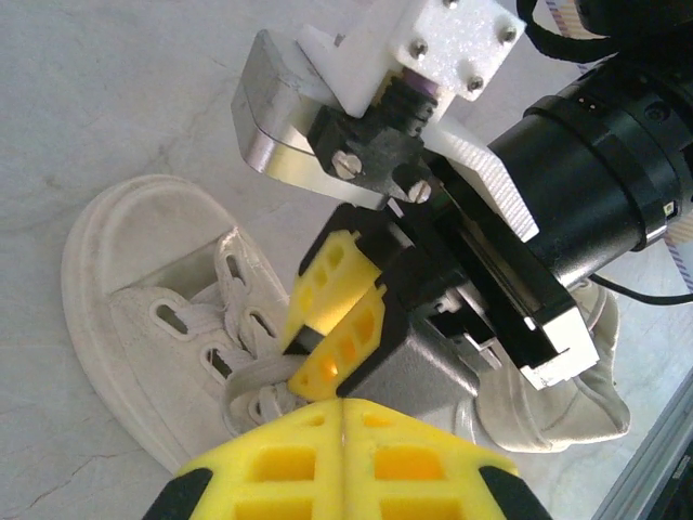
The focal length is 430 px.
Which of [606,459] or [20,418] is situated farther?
[606,459]

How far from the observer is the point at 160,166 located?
25.9cm

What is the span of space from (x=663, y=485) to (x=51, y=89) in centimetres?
61.9

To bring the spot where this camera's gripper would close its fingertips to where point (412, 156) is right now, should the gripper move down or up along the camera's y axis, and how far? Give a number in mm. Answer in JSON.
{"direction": "up", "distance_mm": 59}

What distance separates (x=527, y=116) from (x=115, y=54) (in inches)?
9.87

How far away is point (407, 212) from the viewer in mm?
139

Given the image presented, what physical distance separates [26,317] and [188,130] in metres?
0.14

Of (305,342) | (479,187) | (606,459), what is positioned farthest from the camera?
(606,459)

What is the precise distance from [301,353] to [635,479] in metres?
0.42

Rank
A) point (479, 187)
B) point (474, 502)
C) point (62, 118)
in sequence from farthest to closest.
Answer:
point (62, 118) > point (479, 187) > point (474, 502)

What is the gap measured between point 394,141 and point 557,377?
8.7cm

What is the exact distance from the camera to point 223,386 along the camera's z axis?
0.577ft

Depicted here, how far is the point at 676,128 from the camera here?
122mm

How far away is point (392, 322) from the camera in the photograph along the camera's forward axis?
12.7 cm

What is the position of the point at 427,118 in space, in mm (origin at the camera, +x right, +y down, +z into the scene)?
(19, -31, 92)

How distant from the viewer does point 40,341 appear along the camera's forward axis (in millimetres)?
202

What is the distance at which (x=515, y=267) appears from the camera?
0.374 feet

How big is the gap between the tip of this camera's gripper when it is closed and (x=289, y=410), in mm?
74

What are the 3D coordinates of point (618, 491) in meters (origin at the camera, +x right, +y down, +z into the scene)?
(0.260, 0.215, 0.393)

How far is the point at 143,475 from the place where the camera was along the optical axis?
207mm

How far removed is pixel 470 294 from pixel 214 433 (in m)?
0.12

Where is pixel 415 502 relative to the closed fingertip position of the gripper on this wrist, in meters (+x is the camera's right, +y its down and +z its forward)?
(0.010, -0.002, -0.034)

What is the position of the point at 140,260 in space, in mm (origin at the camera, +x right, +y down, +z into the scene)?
(-89, 0, 189)

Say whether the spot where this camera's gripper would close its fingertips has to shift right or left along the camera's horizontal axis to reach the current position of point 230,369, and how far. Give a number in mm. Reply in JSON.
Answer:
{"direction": "left", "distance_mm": 48}

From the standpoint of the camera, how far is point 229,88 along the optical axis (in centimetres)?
30.1

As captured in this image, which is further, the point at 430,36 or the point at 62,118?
the point at 62,118

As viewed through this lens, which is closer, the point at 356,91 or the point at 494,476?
the point at 494,476
